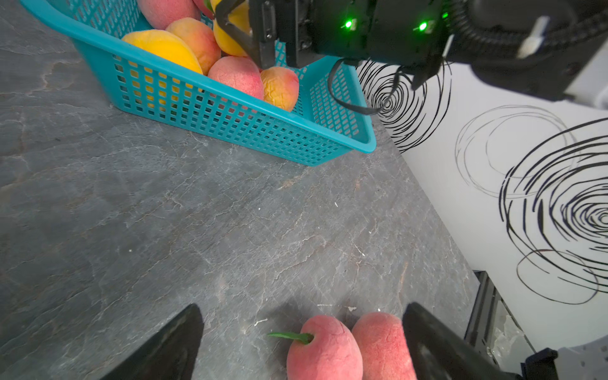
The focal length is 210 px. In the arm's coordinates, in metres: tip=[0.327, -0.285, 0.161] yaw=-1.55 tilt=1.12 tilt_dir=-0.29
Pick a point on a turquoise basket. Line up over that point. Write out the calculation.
Turquoise basket: at (230, 121)
Going straight down, the gripper lands at: (215, 325)
Offset right in the image ≈ -0.038 m, after correcting for the viewing angle (in raw pixels, the point is right of the landing spot)
Offset up in the image ≈ 0.191 m
Image right, in the arm's axes = (cos(yaw), sin(yaw)) = (cos(-1.55), sin(-1.55)) = (0.021, -1.000)
Image up, in the arm's axes = (-sin(yaw), cos(yaw)) = (1.000, 0.021)
Move = offset right · image right + offset up · image up = -0.038 · (0.021, -1.000) + 0.191 · (1.000, 0.021) = (0.190, 0.042) m
New position = tip + move = (0.327, -0.285) + (0.190, 0.042) = (0.517, -0.243) m
Length of the move = √(0.190² + 0.042²) = 0.195 m
Lined up before the move (within 0.02 m)? 0.195 ≥ 0.02, so no
